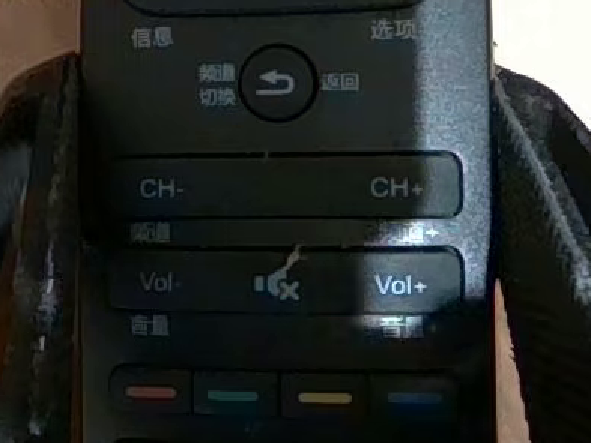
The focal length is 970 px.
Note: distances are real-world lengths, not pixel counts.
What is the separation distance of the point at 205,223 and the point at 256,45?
0.059 ft

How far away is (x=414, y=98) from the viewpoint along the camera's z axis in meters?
0.093

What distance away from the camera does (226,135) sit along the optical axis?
0.094 metres

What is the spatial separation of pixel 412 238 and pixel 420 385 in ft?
0.044

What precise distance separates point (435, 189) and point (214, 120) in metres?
0.022

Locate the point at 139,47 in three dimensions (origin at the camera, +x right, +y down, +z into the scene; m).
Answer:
(-0.016, -0.017, 0.094)

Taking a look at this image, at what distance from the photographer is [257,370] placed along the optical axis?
0.094m

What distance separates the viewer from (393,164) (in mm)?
93

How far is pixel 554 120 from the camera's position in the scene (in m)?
0.093

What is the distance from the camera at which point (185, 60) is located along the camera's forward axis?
0.094m

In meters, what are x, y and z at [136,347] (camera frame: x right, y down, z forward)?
(-0.016, 0.012, 0.095)

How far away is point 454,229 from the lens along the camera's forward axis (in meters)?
0.092

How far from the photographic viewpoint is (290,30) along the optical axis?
93mm

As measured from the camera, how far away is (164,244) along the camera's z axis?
94mm

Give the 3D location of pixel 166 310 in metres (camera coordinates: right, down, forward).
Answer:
(-0.013, 0.008, 0.094)
